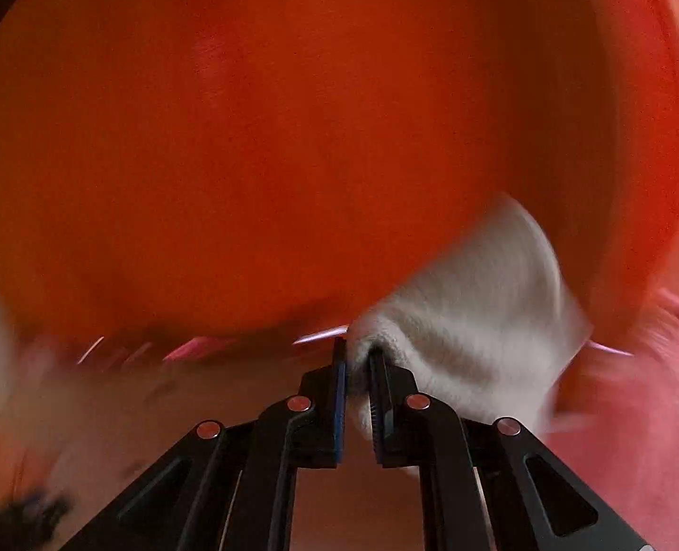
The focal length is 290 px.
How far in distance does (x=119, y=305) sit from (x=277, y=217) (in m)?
0.287

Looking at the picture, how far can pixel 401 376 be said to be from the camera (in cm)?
8.8

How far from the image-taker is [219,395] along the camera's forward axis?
0.347 metres

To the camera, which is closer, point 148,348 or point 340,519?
point 340,519

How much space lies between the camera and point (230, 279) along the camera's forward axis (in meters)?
0.311

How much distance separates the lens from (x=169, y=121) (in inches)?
8.38

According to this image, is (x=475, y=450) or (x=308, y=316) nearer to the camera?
(x=475, y=450)

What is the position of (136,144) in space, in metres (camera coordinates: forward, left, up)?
(0.221, 0.207, 0.132)

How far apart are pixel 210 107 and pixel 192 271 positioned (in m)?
0.181

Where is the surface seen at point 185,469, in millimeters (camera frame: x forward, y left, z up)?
(53, 38, -47)

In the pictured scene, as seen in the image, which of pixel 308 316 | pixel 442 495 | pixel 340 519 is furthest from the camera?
pixel 308 316

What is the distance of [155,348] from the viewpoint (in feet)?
1.276

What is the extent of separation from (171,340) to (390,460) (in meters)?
0.445

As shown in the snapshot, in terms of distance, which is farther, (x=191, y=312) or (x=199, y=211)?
(x=191, y=312)

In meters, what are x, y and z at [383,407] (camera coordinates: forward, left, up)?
(0.073, -0.012, -0.036)

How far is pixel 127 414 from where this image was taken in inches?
12.82

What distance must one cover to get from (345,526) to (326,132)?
1.109 ft

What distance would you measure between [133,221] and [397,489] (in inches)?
15.05

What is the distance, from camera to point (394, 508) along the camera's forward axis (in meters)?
0.187

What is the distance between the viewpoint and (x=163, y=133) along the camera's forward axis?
21.9 cm

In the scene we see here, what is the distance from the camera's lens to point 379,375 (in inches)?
3.45

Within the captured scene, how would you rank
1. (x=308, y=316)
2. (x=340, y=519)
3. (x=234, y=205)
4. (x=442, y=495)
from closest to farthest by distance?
(x=442, y=495), (x=340, y=519), (x=234, y=205), (x=308, y=316)

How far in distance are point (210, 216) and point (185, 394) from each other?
262 mm
